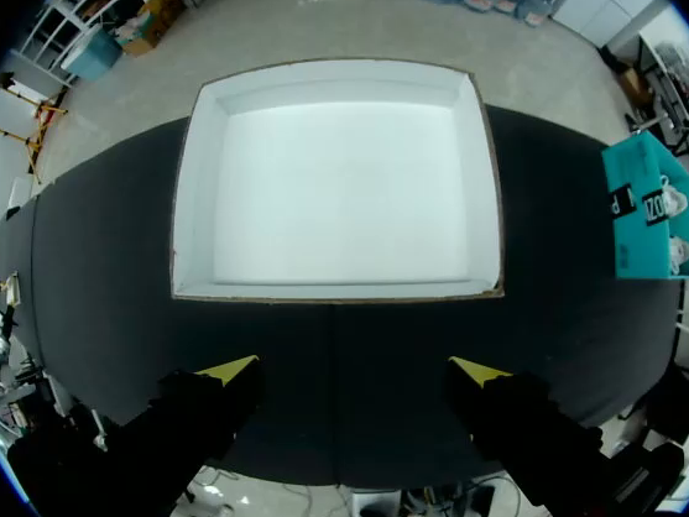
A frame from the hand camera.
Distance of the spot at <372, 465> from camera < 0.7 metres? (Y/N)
Y

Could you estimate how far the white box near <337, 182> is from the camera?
Close to 0.354 metres.

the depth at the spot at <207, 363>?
That's 0.360 metres.

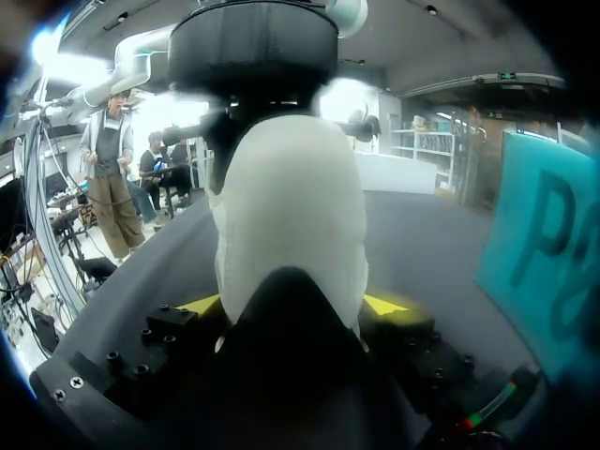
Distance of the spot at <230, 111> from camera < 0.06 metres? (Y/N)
N

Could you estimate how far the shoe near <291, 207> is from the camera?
Close to 0.068 metres.

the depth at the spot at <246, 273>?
That's 0.073 metres.

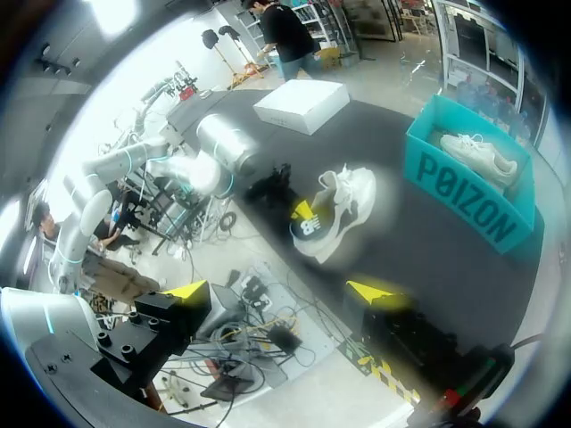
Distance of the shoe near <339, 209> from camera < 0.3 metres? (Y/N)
N

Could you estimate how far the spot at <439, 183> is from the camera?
Close to 0.332 metres.

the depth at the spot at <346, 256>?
That's 0.433 metres.

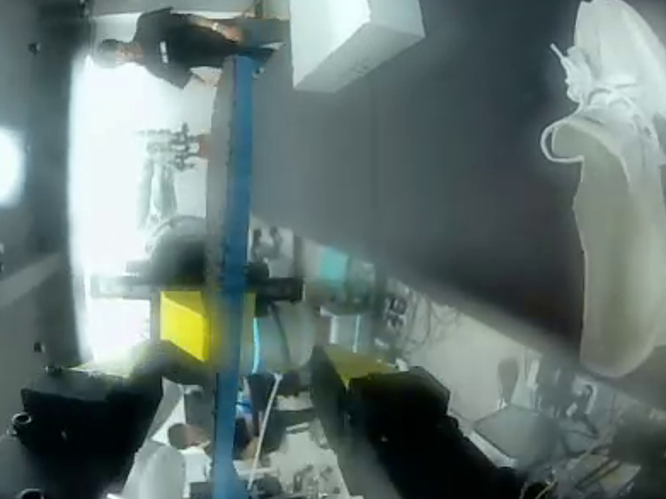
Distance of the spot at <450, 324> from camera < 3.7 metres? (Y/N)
Y

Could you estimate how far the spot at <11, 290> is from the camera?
Close to 2.713 metres.

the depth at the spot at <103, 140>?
That's 3.725 metres.

